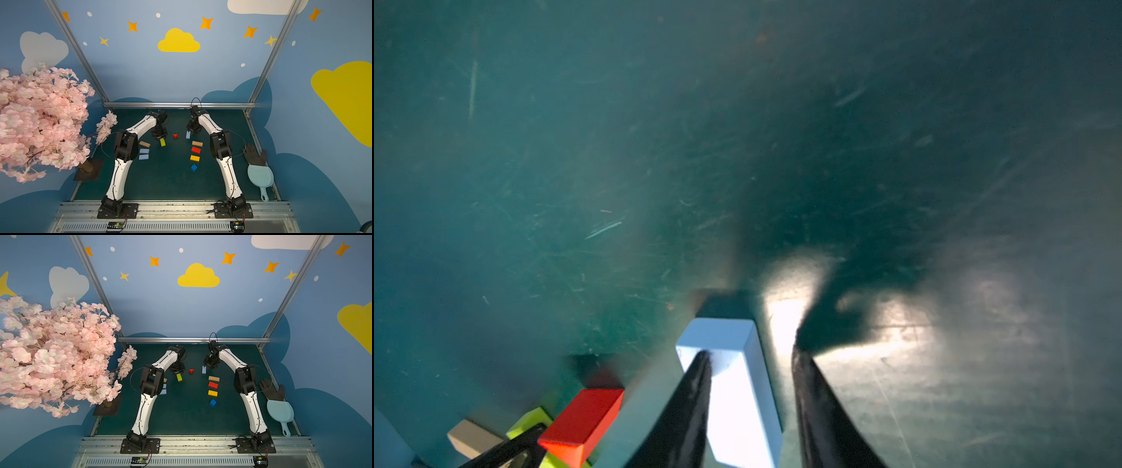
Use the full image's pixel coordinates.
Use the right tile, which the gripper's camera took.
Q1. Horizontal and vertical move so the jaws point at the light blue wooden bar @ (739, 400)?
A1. 0.7 cm to the left, 1.0 cm down

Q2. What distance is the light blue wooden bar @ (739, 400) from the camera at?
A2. 9.8 cm

